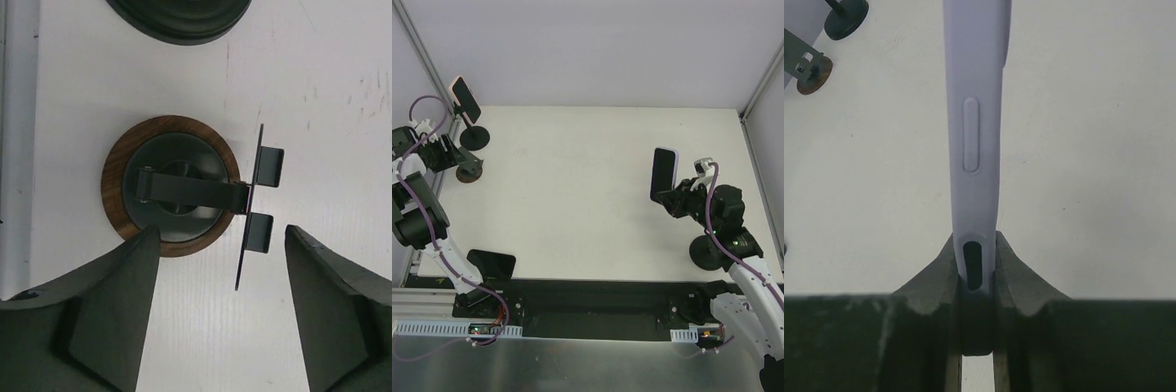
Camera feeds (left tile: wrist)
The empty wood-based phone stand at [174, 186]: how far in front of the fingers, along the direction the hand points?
4.4 centimeters.
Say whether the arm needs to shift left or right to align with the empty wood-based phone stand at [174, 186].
Left.
